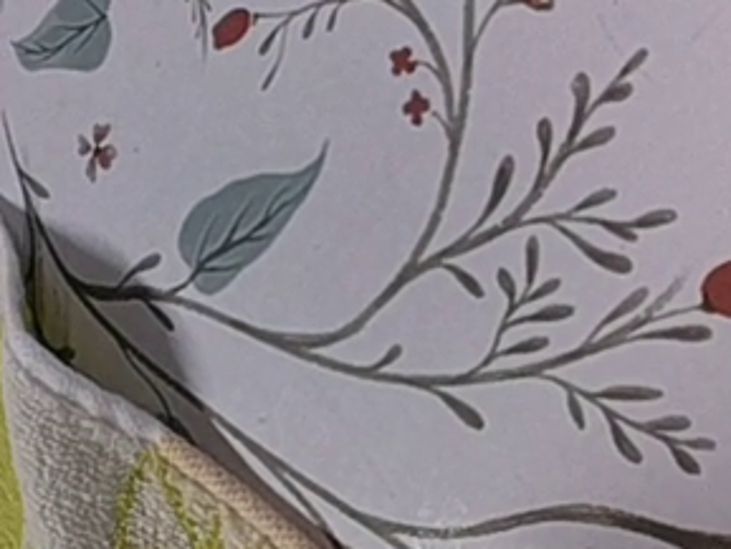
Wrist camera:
How far away does the point at (575, 8) sit from the point where this was shot?
Options: 0.047 m | 0.023 m | 0.202 m | 0.098 m
0.098 m
checking depth order, the point at (423, 89) or the point at (729, 185) nearer the camera?
Options: the point at (423, 89) | the point at (729, 185)
the point at (729, 185)
closer one? the point at (29, 64) / the point at (674, 142)
Options: the point at (29, 64) | the point at (674, 142)
the point at (674, 142)
What distance is the point at (175, 484) from the camera at?
Options: 0.523 m | 0.137 m | 0.071 m | 0.268 m
0.137 m
